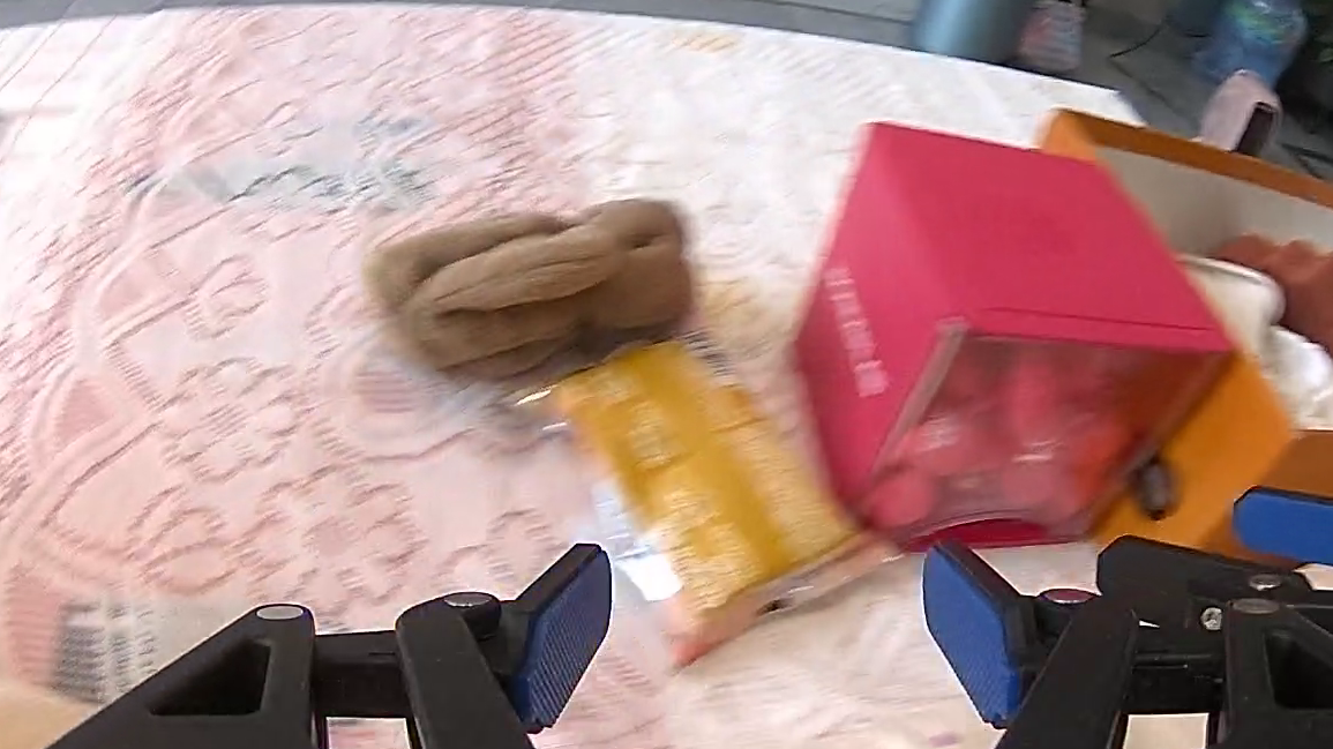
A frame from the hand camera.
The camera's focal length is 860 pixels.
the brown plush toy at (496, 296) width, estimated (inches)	2.1
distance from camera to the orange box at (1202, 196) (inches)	17.3
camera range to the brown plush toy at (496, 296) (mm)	282
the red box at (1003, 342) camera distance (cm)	25.0
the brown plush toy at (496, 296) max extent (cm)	11.2
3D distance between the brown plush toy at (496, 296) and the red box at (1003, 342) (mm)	166
